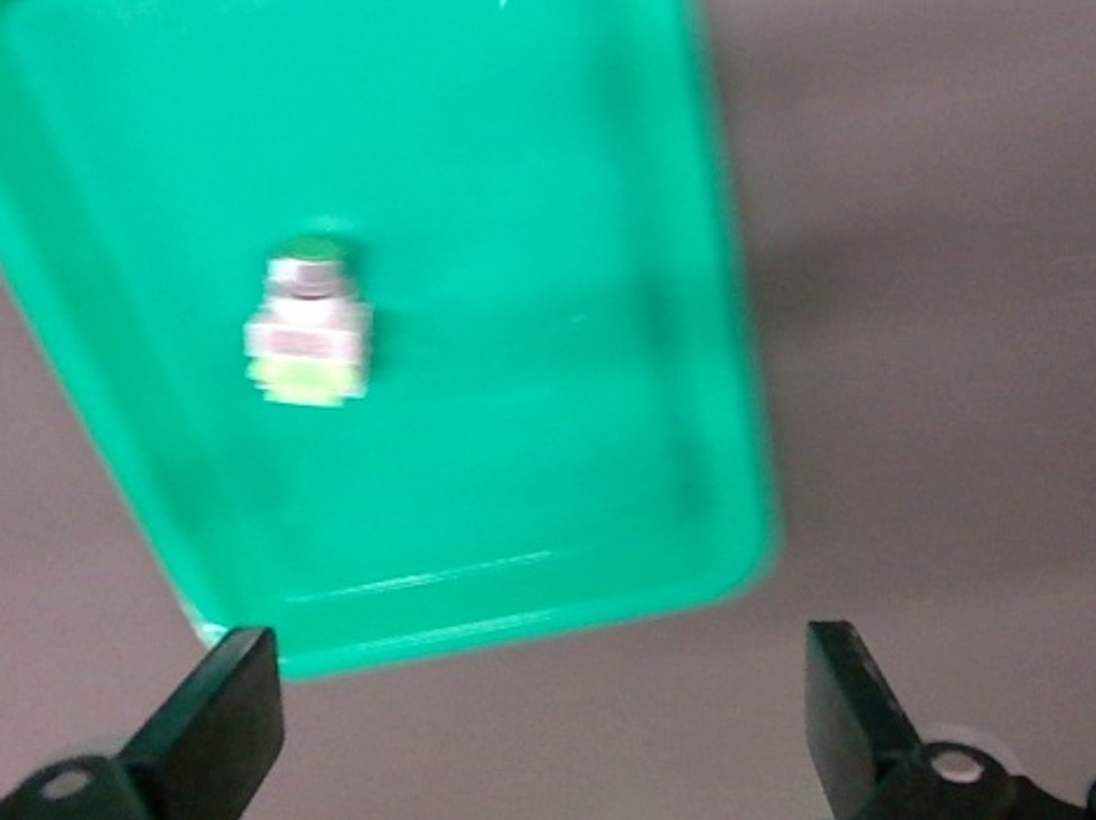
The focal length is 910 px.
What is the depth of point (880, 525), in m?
0.433
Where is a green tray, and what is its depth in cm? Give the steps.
Position in the image: (402, 40)
Opposite edges: (35, 333), (722, 169)
Apparent span = √((722 − 35)² + (333 − 169)²) = 706 px
Physical span ≈ 26.9 cm
Depth = focal length × physical span / apparent span = 910 × 26.9 / 706 = 34.7 cm
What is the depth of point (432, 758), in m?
0.494
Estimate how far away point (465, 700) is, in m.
0.475
